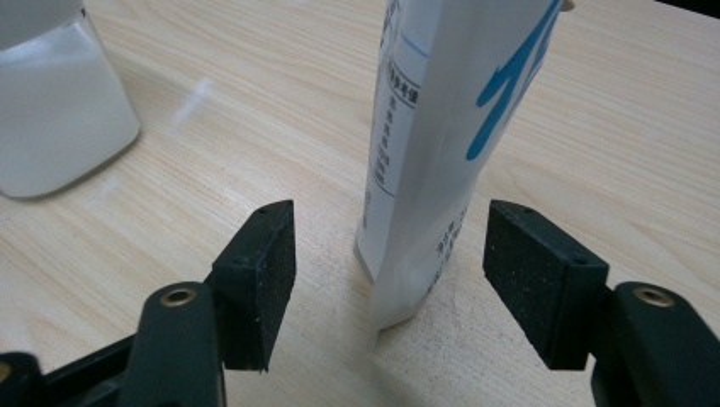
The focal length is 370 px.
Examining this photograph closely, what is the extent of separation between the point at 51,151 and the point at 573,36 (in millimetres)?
379

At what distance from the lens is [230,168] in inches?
7.59

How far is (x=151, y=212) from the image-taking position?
0.566 feet

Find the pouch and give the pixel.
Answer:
[442, 128]

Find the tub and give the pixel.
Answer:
(51,102)

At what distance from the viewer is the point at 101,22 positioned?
0.879 feet

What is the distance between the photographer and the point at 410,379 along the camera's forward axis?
138 mm

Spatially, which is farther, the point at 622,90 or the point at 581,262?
the point at 622,90

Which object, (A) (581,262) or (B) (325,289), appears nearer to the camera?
(A) (581,262)

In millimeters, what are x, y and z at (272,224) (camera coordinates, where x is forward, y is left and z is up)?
(84, 20, -5)

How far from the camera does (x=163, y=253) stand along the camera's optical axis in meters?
0.160

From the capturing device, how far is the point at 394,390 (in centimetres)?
13.5

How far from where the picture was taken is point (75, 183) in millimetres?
179

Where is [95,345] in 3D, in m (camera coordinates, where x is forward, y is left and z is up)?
(0.135, 0.097, -0.052)

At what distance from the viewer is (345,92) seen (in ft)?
0.787

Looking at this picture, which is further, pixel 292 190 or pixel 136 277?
pixel 292 190

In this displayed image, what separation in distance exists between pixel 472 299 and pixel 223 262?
0.122 metres

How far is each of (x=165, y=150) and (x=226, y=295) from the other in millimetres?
158

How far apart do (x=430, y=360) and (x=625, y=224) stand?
133 millimetres
